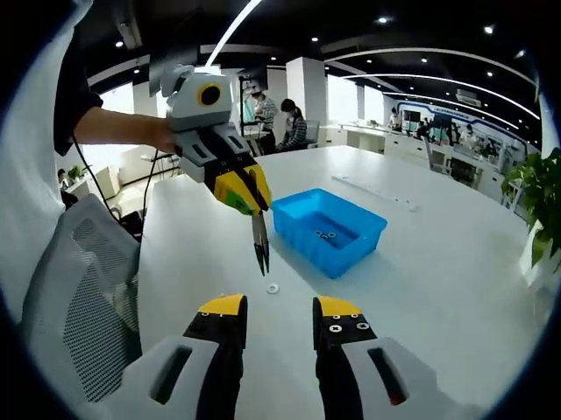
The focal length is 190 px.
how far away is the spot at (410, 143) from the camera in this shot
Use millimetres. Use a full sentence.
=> The distance between the lens and the spot at (410, 143) is 1889 millimetres.
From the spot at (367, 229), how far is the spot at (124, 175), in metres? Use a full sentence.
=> From the spot at (367, 229) to the spot at (124, 175) it is 4.791 metres.
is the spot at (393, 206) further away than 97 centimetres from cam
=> No
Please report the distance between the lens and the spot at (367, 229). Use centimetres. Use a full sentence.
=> Relative to the camera, the spot at (367, 229) sits at a depth of 28.4 centimetres.
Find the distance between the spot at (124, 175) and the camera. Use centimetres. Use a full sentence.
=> The depth of the spot at (124, 175) is 308.3 centimetres.
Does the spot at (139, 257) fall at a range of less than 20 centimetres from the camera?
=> No
